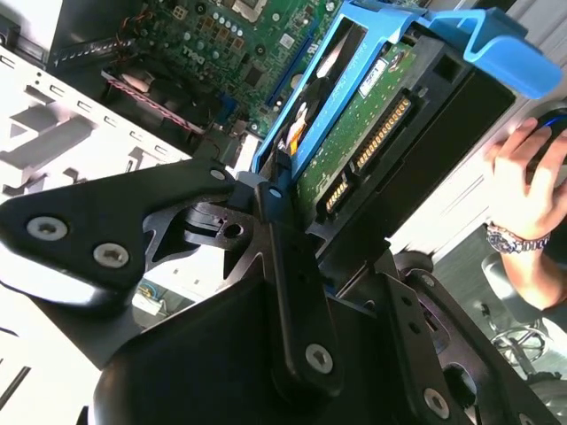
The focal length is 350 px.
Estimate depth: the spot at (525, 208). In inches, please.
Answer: 16.5 in
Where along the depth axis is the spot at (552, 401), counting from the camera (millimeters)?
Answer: 1389 mm
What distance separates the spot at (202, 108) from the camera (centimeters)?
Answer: 34.8 cm
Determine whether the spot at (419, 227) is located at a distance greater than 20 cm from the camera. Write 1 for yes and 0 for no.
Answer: 1
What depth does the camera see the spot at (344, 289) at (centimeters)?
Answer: 12.1 cm
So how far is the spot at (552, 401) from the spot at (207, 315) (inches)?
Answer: 73.5 in
